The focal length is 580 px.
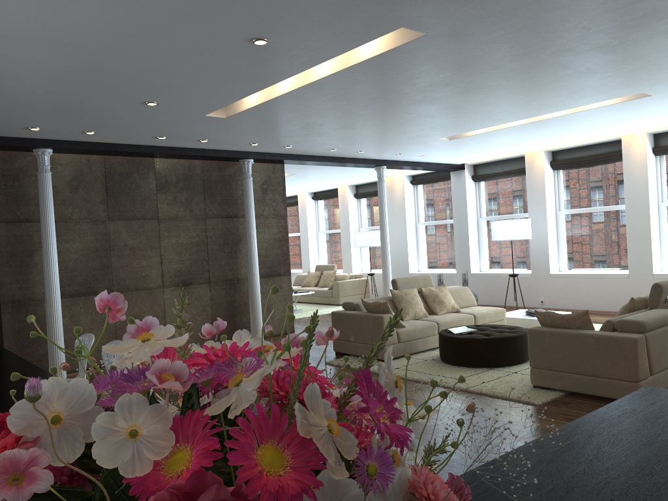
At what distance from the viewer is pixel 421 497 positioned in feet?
1.57

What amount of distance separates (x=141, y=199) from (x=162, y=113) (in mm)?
2448

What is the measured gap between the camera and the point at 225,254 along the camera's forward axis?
9114mm

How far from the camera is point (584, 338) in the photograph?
507 cm

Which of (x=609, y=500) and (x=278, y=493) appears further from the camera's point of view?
(x=609, y=500)

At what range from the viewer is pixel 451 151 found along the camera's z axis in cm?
1029

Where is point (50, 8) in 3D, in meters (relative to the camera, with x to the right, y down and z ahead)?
(-1.67, -1.43, 3.41)

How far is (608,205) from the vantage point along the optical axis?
10403 millimetres

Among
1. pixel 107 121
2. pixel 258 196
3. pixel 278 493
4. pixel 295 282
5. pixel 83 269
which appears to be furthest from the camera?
pixel 295 282

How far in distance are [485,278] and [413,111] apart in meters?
6.17

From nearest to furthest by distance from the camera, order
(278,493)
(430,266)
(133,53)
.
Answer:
(278,493), (133,53), (430,266)

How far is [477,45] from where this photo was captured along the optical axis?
15.0 feet

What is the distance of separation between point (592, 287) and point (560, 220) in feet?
4.83

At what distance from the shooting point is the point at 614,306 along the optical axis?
10054 mm

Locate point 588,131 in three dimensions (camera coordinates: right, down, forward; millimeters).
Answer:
(3967, -1854, 9008)

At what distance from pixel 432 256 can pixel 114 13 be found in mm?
10835

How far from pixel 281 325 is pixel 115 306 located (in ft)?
30.5

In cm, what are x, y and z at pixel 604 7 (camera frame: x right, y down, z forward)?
(184, -165, 393)

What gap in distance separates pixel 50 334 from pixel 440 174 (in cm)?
891

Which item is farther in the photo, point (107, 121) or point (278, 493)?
point (107, 121)

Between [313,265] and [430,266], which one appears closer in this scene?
[430,266]

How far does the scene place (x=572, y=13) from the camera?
13.1 feet

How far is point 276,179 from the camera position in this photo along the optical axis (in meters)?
9.77
